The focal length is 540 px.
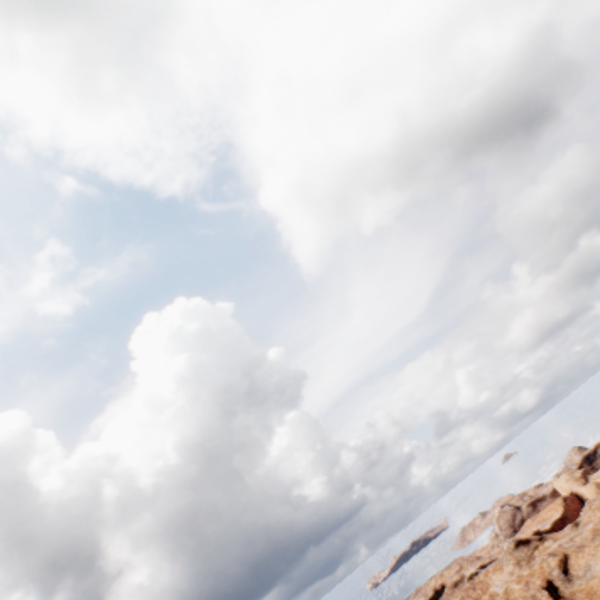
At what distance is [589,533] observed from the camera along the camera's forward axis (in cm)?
4916

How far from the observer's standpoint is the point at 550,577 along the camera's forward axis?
43873 millimetres

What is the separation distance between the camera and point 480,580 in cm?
6301

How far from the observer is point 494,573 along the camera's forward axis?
6228 cm
